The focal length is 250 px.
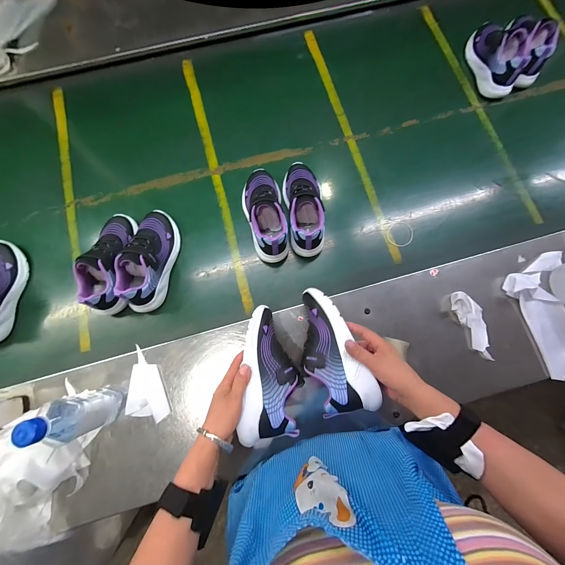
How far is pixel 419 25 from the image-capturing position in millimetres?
709

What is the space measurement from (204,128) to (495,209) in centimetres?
73.6

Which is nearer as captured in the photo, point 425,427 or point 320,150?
point 425,427

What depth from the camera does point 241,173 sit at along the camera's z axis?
24.07 inches

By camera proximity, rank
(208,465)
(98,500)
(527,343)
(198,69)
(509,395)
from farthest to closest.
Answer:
(509,395) → (198,69) → (527,343) → (98,500) → (208,465)

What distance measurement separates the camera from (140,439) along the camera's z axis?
46.3 cm

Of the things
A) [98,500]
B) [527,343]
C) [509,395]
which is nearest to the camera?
[98,500]

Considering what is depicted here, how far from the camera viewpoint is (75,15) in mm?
668

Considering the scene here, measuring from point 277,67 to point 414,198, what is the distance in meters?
0.50

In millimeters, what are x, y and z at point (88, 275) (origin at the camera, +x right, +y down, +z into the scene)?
(-390, -15, 503)

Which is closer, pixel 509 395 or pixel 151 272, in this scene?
pixel 151 272

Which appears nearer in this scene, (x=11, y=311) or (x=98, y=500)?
(x=98, y=500)

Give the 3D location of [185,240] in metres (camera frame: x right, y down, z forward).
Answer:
(-0.222, -0.096, 0.575)

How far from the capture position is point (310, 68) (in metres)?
0.66

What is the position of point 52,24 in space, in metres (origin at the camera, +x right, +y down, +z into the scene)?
(-0.603, -0.676, 0.657)

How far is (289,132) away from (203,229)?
0.34m

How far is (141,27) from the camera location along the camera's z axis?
676 mm

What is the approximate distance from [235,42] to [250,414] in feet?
2.96

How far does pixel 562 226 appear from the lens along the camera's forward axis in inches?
21.63

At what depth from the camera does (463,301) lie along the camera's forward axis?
0.49 meters

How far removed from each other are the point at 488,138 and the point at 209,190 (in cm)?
68.9

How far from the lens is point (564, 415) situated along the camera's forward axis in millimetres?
1039

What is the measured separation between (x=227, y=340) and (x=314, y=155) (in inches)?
19.15
